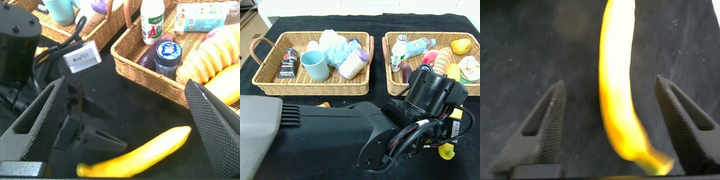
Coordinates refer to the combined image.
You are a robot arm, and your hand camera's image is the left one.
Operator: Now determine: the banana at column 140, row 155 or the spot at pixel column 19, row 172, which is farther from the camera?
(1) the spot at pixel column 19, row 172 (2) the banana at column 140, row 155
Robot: 2
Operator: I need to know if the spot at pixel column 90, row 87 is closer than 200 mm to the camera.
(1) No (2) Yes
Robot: 1
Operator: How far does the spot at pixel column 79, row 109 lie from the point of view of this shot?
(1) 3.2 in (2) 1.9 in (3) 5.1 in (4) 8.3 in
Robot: 4
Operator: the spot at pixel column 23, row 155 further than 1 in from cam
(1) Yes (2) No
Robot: 1
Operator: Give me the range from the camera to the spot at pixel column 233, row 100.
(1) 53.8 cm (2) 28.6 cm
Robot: 2
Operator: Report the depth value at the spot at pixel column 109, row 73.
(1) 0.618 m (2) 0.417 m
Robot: 2
